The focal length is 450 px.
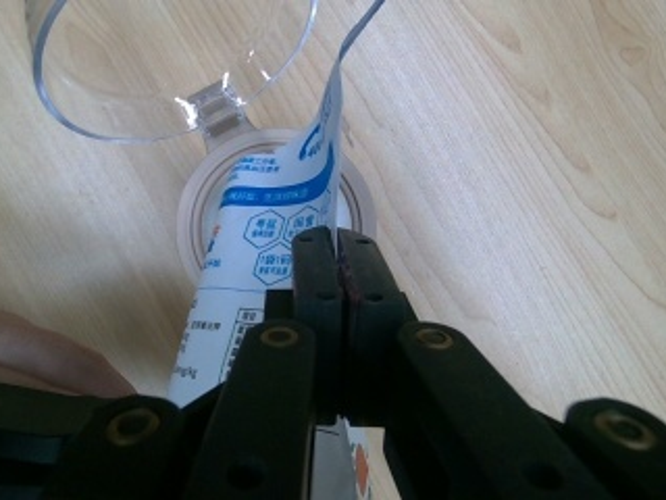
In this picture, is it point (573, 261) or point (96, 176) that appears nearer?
point (96, 176)

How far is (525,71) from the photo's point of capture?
0.280m

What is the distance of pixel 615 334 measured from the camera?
29.3cm

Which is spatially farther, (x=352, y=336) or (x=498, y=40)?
(x=498, y=40)

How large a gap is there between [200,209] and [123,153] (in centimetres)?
11.6

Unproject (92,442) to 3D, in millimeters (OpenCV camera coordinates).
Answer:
(-29, 23, 52)

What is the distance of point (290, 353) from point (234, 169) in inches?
4.54

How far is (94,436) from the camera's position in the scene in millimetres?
53

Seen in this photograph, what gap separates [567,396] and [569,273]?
0.076 metres

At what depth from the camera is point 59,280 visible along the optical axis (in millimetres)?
254

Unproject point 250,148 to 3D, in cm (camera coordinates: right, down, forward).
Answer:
(-3.2, -3.9, 17.4)

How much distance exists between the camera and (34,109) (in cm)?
25.0

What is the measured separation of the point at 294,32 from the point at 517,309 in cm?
21.3

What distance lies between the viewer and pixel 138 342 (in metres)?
0.261

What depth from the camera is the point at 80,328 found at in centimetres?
25.6

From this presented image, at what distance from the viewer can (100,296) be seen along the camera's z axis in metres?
0.257
